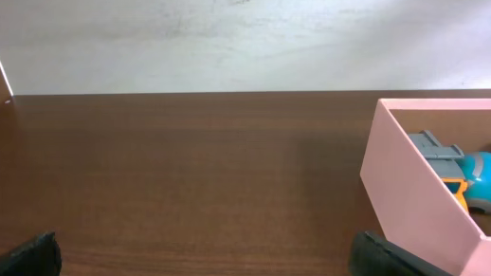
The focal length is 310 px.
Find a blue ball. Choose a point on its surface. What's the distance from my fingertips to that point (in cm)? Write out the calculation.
Where the fingertips would meet: pixel (203, 249), depth: about 9.5 cm
Blue ball: pixel (484, 167), depth: about 28.8 cm
Forward = object depth - fingertip depth = 28.8 - 9.5 = 19.3 cm
Right of the fingertips: about 26.4 cm
Down from the fingertips: about -0.8 cm
Total distance = sqrt(forward^2 + right^2 + down^2) = sqrt(19.3^2 + 26.4^2 + (-0.8)^2) = 32.7 cm
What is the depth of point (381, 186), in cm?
30.8
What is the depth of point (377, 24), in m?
0.521
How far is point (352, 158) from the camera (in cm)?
40.8
